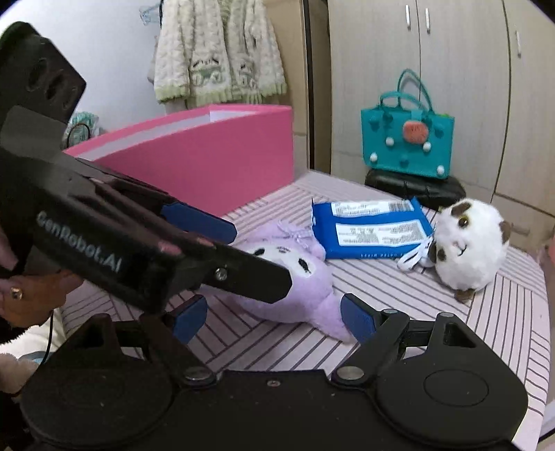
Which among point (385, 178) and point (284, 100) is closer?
point (385, 178)

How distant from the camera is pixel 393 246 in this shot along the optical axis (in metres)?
0.21

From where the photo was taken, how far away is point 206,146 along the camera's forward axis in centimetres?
23.6

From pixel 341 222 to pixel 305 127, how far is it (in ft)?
3.34

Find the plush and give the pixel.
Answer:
(295, 278)

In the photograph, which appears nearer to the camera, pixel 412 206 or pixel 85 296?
pixel 85 296

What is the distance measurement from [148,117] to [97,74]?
424 millimetres

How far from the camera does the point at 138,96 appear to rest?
3.742 ft

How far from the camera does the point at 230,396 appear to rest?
5.2cm

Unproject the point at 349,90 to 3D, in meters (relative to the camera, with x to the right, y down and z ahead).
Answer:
(0.284, -0.557, 0.818)

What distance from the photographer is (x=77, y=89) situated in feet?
0.34

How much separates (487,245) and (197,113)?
0.45m

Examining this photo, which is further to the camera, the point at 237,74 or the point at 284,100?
the point at 284,100

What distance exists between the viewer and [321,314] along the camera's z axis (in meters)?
0.15

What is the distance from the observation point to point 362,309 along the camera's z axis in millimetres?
117

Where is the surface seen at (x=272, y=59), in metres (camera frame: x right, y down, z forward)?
(-0.002, -0.753, 0.889)

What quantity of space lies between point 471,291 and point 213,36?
105.4 cm

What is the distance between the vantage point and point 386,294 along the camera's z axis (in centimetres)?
18.1
